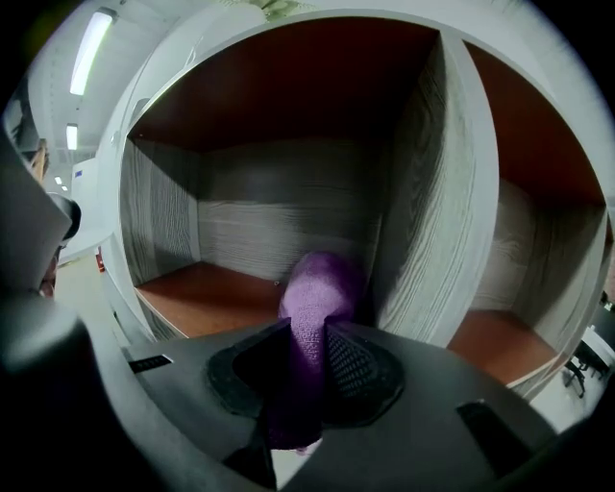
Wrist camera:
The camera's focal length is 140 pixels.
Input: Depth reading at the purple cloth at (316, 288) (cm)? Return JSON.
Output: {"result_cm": 10.8}
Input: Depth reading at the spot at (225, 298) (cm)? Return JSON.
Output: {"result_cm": 15.5}
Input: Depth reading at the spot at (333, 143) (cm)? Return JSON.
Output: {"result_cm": 15.4}
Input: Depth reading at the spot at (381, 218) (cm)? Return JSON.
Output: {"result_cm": 16.1}
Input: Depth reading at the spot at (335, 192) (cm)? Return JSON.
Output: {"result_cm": 16.8}
